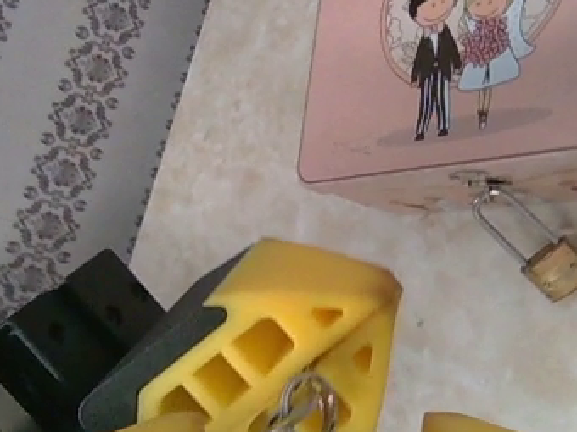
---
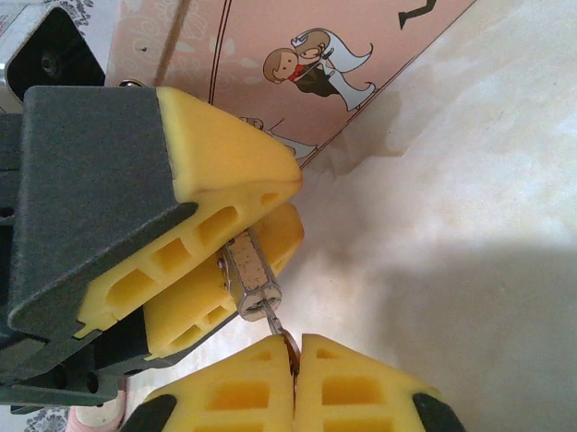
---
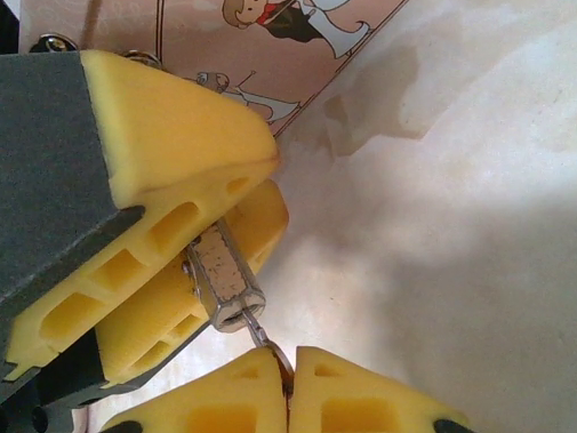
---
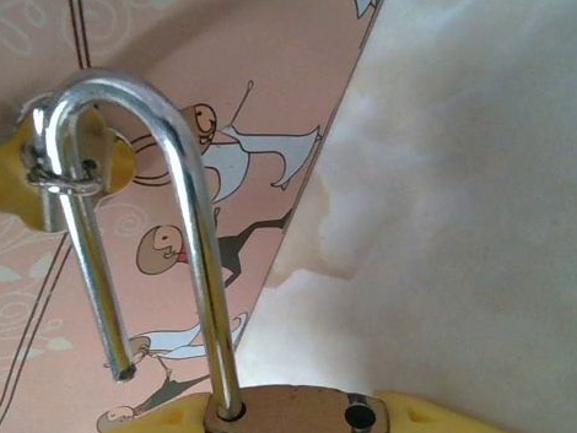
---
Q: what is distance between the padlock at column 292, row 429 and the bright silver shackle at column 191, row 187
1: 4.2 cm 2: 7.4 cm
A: 1
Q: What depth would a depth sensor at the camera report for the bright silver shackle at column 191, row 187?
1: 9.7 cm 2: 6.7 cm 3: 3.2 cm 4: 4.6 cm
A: 2
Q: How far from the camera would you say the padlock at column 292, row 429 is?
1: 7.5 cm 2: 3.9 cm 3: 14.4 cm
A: 1
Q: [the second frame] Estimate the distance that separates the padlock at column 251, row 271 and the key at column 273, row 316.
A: 1.5 cm
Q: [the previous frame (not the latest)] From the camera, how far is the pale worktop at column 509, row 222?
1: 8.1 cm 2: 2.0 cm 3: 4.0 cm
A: 1
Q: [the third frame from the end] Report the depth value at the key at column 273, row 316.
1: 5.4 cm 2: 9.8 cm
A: 2
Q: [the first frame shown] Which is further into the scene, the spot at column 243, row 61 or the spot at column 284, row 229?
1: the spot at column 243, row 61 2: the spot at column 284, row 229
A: 1
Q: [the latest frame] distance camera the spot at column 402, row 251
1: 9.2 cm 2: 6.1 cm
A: 1
